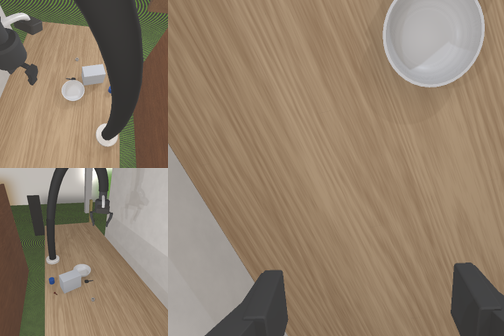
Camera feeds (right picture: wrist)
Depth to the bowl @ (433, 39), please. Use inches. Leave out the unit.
13
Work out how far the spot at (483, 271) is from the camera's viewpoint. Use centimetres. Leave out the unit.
42
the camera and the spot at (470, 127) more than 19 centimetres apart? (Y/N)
Y
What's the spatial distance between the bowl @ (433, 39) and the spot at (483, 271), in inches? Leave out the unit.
13
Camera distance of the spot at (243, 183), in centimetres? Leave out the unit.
39
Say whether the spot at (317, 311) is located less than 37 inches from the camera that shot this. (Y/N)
Y
